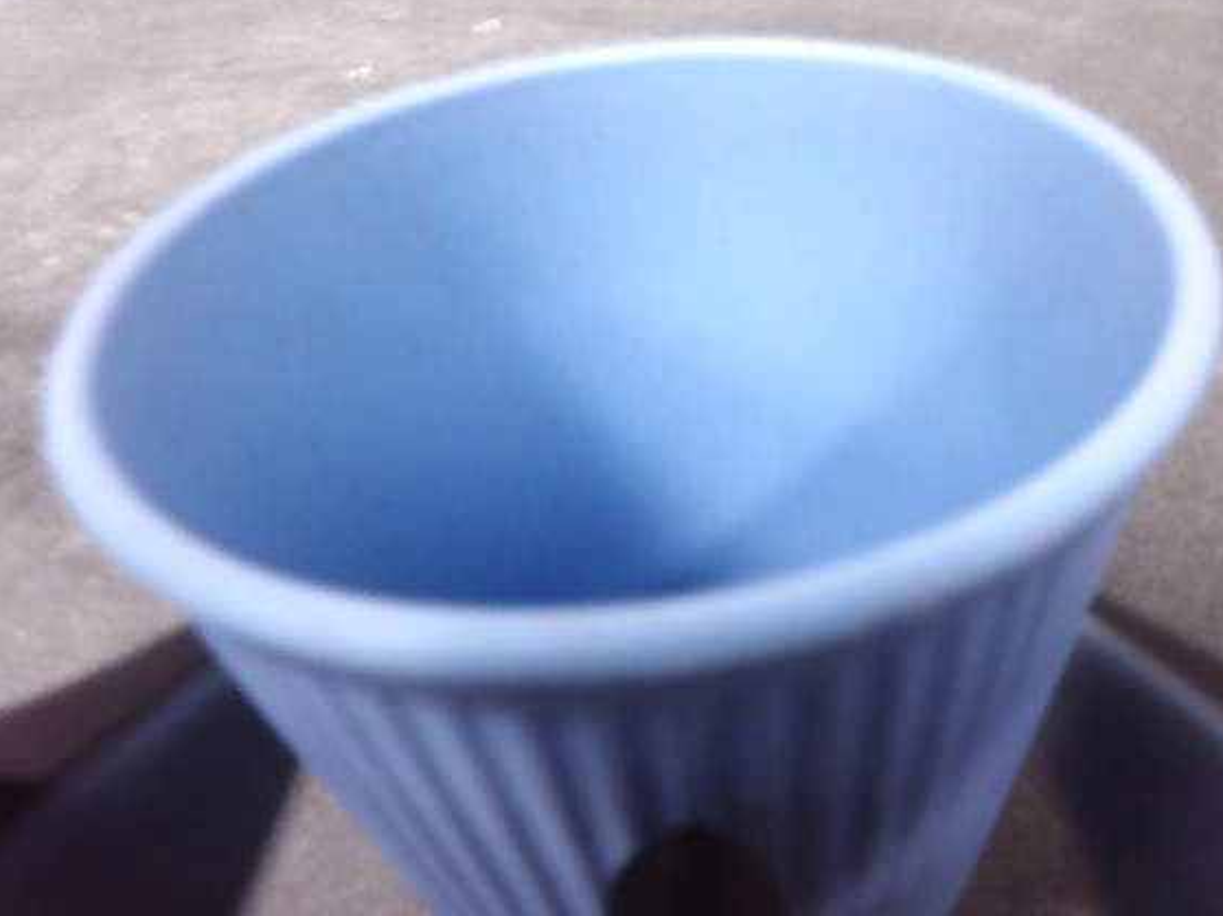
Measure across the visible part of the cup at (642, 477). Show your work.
True size ≈ 6.2 cm
Endpoints: (53, 477), (1140, 477)
Size in pixels = 1140 − 53 = 1087 px
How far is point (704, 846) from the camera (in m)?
0.062
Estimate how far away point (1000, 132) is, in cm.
9.1
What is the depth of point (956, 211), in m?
0.097
